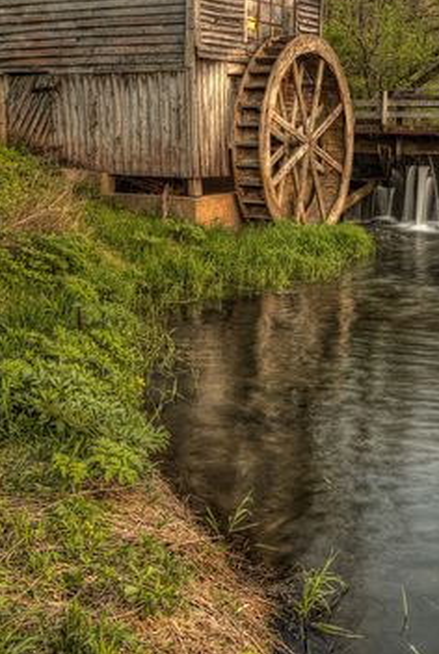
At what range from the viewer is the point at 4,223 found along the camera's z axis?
8.06 m

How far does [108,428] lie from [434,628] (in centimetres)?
203

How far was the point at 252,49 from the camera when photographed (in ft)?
43.8

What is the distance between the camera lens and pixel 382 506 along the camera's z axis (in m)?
4.97

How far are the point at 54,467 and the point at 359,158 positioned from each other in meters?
16.1

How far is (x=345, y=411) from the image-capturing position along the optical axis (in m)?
6.57

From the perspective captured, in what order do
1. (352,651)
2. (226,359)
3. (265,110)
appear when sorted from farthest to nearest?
(265,110) > (226,359) > (352,651)

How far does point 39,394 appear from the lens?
479 centimetres

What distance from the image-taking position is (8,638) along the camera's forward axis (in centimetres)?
297

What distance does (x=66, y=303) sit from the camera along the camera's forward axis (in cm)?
727

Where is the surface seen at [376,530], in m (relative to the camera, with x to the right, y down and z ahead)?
(0.86, 1.10, 4.71)

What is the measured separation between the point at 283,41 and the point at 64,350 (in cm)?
932

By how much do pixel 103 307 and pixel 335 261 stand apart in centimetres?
600

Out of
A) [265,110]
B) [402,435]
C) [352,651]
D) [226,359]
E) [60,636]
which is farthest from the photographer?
[265,110]

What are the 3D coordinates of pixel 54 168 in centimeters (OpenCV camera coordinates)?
(-271, -261, 1323)

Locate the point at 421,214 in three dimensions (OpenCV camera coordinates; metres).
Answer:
(4.56, -2.55, 18.26)

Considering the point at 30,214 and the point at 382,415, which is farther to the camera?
the point at 30,214

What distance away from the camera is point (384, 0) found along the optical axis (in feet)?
73.4

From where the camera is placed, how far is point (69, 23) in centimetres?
1292

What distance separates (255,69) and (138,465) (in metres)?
9.75

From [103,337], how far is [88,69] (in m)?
7.66

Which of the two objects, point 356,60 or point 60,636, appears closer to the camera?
point 60,636

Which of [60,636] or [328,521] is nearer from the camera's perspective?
[60,636]
